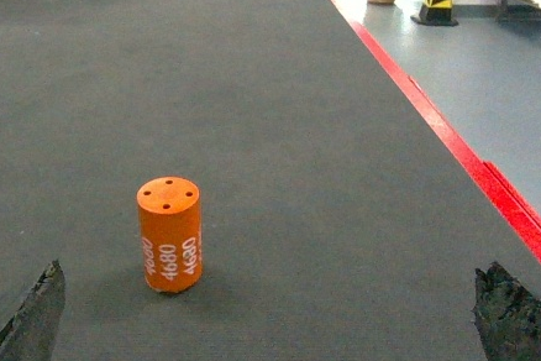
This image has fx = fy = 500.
### I'd like to know the width of the orange cap at <171, 236>. Roughly is fine.
44 millimeters.

### Next: overall length of the orange cap at <171, 236>. Roughly is fine.
88 millimeters.

